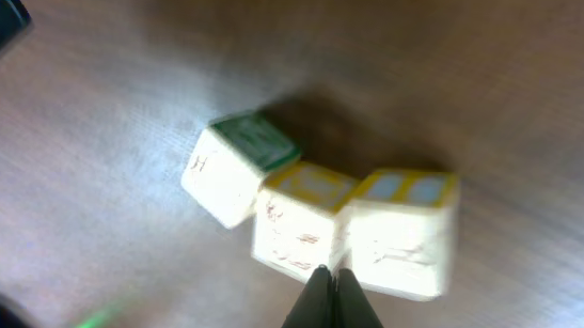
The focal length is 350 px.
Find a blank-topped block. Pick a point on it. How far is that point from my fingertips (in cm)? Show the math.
Where the fingertips would meet: at (330, 285), depth ≈ 9.5 cm
Blank-topped block: at (245, 150), depth ≈ 12.5 cm
Forward = object depth − fingertip depth = 12.5 − 9.5 = 3.0 cm
Right of the fingertips ≈ -3.1 cm
Down from the fingertips ≈ -3.8 cm
Straight-line distance = √(forward² + right² + down²) = √(3.0² + (-3.1)² + (-3.8)²) = 5.7 cm
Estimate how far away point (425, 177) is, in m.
0.121
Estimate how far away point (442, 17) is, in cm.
10.9
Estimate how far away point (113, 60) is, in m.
0.178
